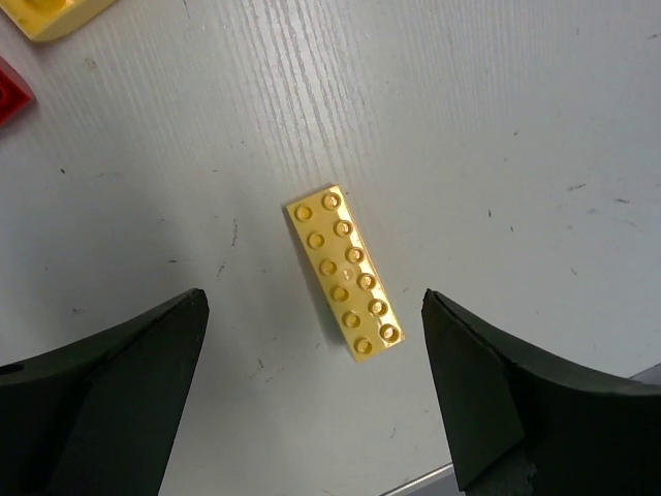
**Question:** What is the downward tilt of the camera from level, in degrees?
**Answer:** 68

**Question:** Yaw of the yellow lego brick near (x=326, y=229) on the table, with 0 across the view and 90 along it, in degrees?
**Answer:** 69

